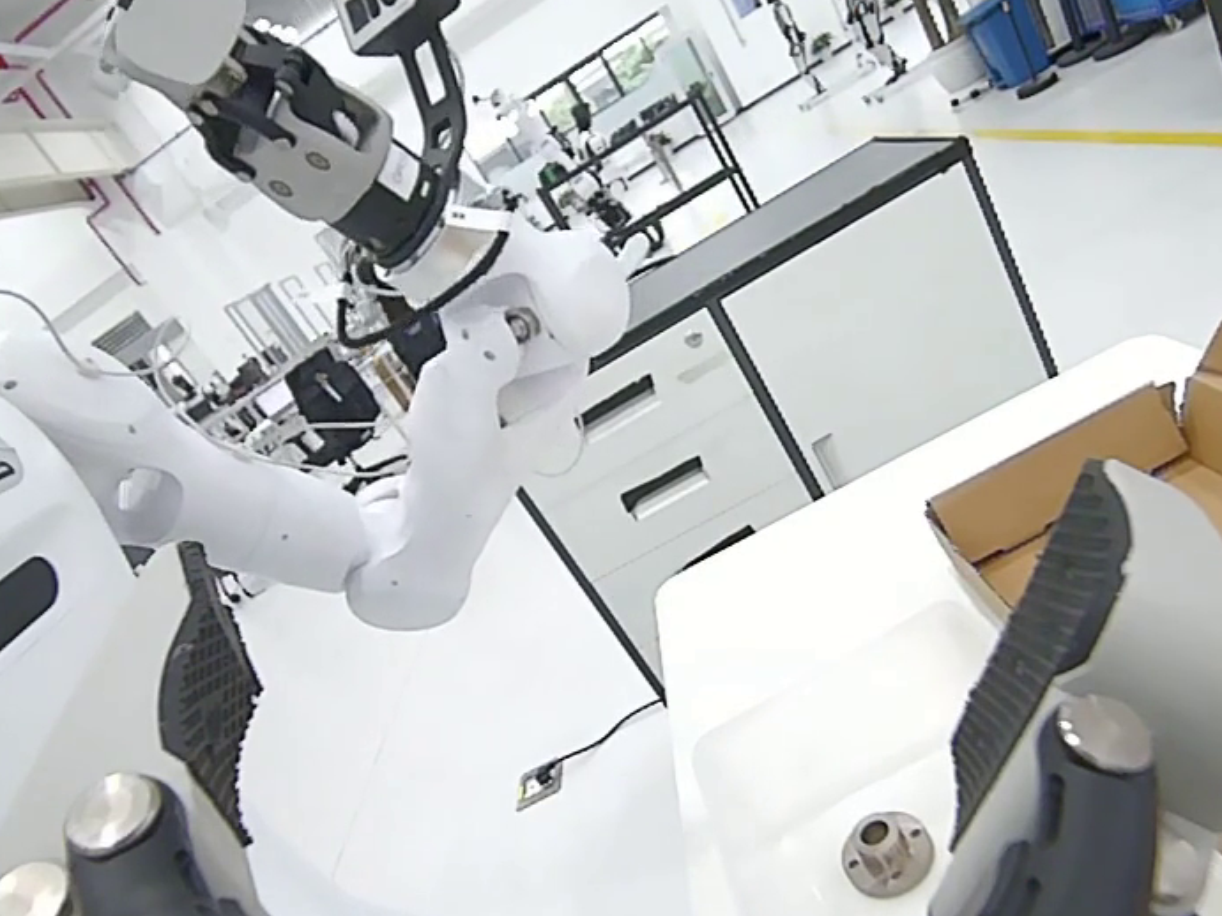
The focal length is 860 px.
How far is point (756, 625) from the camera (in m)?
0.806
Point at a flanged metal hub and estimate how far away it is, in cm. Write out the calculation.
Position in the image: (885, 851)
Endpoints: (887, 812), (887, 899)
Size in the image = 899 - 812 = 87 px
Real size ≈ 4.8 cm
Distance from the camera = focal length * real size / size in the image = 860 * 4.8 / 87 = 47.4 cm
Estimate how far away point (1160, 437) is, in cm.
67.2
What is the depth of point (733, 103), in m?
6.193
